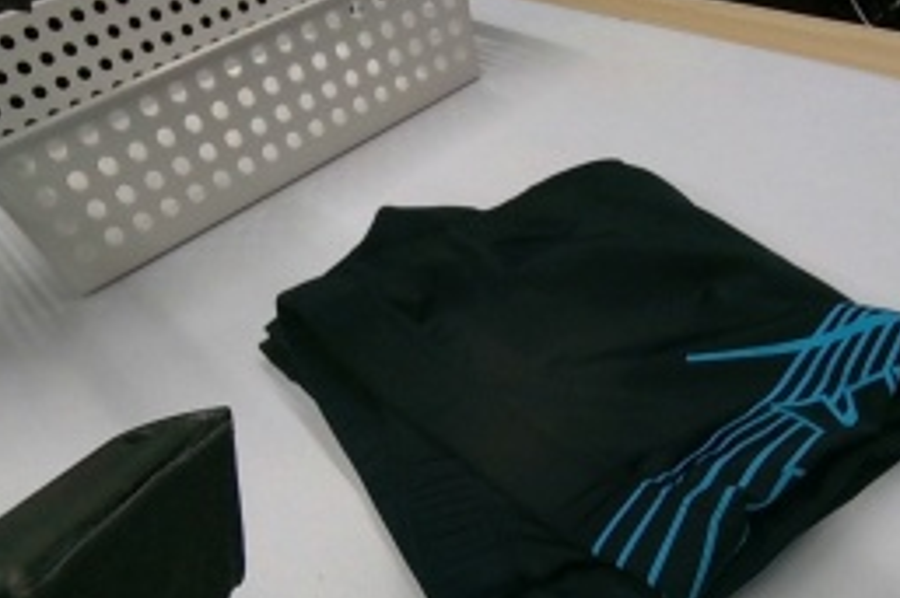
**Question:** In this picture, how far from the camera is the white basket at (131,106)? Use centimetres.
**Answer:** 34.7 centimetres.

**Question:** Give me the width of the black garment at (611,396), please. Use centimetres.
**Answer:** 16.4 centimetres.

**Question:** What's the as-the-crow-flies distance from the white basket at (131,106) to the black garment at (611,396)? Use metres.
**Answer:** 0.266 metres.

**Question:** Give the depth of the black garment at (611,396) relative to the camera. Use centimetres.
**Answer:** 24.9 centimetres.

